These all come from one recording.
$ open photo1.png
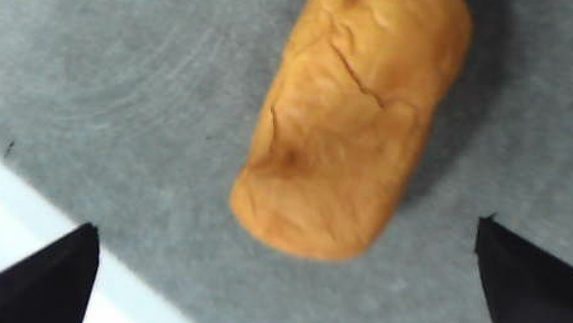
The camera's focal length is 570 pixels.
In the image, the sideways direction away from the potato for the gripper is left.
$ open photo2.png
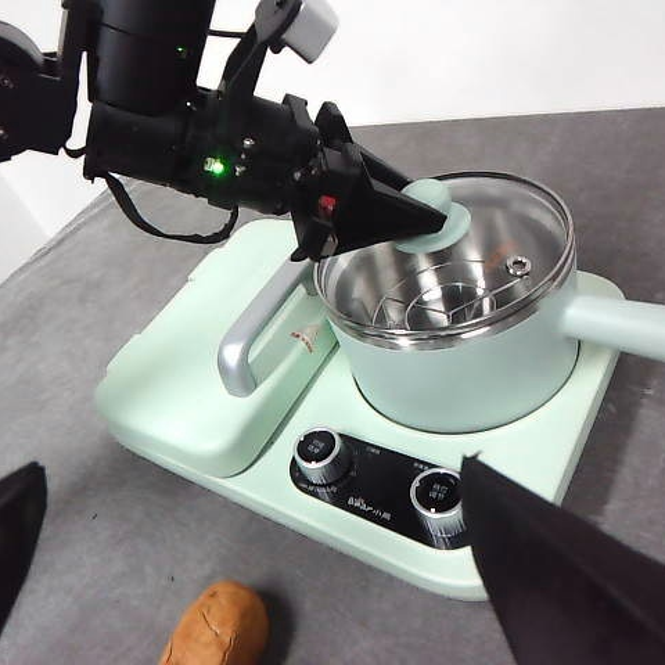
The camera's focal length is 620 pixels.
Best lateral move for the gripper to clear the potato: right.
